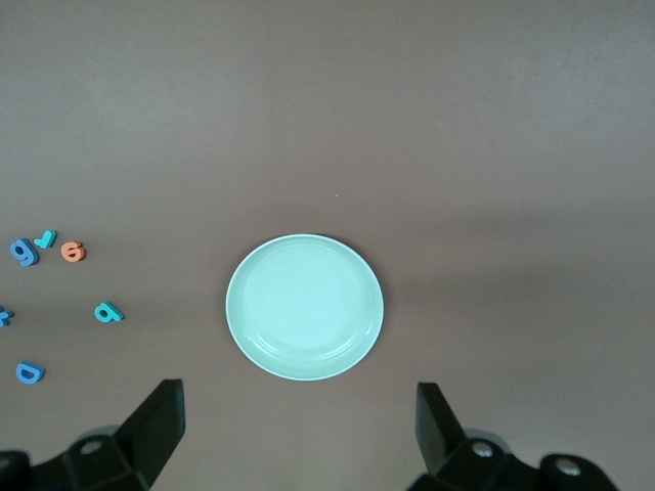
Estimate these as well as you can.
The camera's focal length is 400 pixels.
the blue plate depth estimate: 0.52 meters
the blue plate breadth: 0.20 meters
